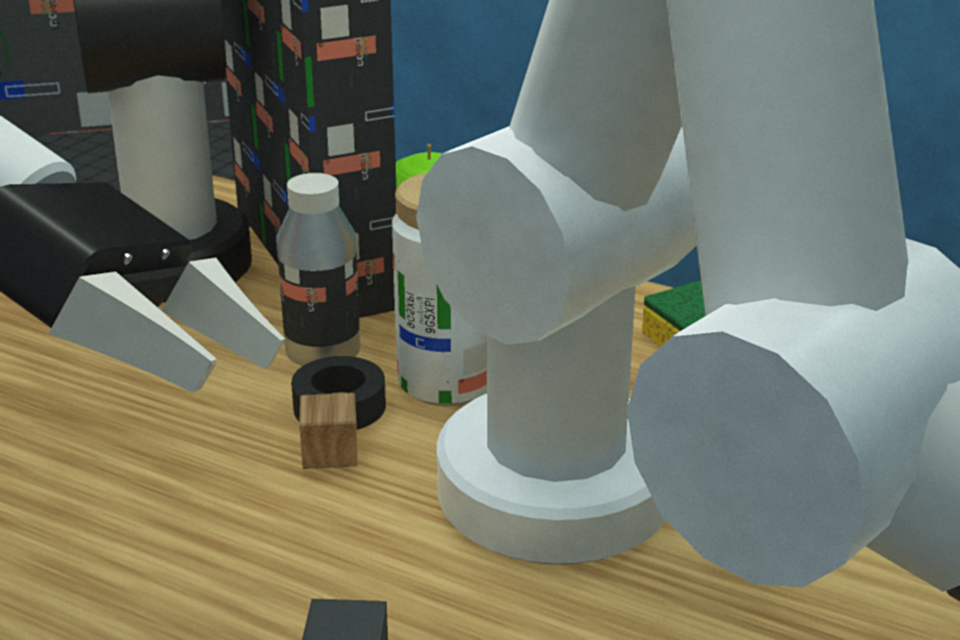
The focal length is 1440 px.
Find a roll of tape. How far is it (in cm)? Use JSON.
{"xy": [342, 381], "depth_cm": 85.9}
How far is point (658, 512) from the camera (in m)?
0.733
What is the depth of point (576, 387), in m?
0.698
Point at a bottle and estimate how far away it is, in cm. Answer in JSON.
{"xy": [317, 273], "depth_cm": 85.5}
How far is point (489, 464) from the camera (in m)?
0.737
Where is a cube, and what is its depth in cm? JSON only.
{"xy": [328, 431], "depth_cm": 78.2}
